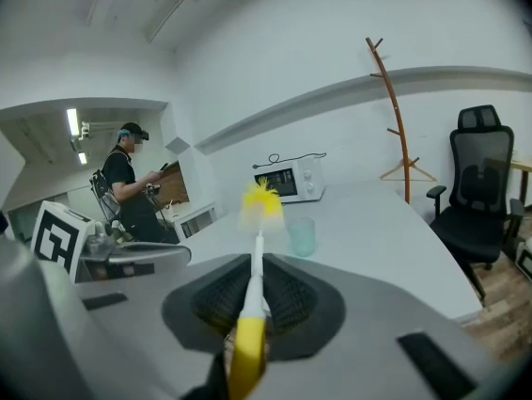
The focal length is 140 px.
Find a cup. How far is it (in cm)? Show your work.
Position in the image: (303, 235)
Opposite edges: (289, 238), (315, 236)
Size in the image = sqrt((315 - 289)^2 + (238 - 236)^2) = 26 px
True size ≈ 7.1 cm
Depth = focal length * true size / size in the image = 140 * 7.1 / 26 = 38.2 cm
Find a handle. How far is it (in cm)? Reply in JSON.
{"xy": [253, 284], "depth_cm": 9.4}
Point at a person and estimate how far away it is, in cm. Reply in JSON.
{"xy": [130, 194], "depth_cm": 92.4}
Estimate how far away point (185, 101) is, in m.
1.60
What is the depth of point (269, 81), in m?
1.05
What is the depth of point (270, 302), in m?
0.09
